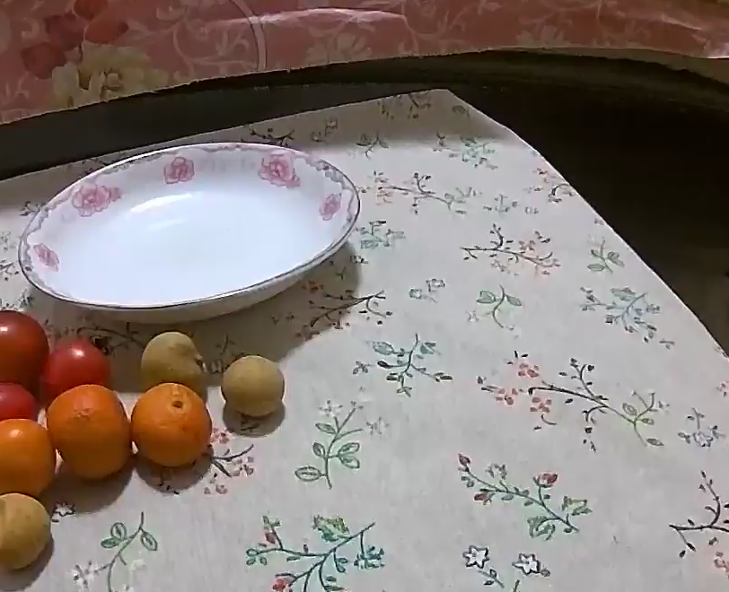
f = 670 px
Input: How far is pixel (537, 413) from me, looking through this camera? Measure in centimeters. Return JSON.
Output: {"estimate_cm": 27.8}
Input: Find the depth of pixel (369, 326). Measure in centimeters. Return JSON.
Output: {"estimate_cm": 32.4}
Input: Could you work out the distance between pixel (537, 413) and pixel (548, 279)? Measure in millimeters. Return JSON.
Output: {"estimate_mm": 107}
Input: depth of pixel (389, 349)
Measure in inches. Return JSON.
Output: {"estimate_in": 12.2}
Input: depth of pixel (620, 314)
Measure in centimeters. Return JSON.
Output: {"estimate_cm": 33.9}
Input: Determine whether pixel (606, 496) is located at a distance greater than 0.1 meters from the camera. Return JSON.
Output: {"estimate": true}
